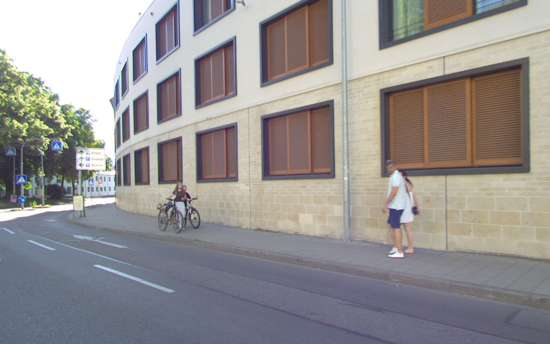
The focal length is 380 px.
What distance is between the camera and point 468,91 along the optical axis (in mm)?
8235

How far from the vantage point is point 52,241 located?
12.5 meters

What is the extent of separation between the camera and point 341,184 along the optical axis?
10240 millimetres

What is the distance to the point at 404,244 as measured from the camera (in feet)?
24.7

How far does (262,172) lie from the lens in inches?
498

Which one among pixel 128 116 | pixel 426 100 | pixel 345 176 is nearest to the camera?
pixel 426 100

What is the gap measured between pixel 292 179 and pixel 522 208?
19.2 ft

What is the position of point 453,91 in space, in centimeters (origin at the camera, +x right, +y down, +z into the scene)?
(379, -168, 843)

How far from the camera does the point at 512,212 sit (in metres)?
7.46

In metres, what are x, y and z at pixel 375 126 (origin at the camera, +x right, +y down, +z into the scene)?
(2.44, -1.09, 9.56)

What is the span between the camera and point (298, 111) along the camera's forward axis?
11.5 m

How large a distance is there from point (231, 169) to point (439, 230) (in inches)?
318

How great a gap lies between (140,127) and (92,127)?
53.7 m

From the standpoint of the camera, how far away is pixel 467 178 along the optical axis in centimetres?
801

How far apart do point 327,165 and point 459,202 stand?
12.2ft

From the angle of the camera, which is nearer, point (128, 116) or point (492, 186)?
point (492, 186)

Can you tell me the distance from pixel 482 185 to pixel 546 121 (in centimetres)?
151

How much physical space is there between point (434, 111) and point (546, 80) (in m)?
2.07

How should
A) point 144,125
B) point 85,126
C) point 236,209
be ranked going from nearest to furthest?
point 236,209
point 144,125
point 85,126

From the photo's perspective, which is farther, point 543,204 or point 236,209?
point 236,209

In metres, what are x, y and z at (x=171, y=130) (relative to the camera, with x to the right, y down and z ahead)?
(-4.92, -1.91, 18.08)

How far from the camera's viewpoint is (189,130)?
647 inches
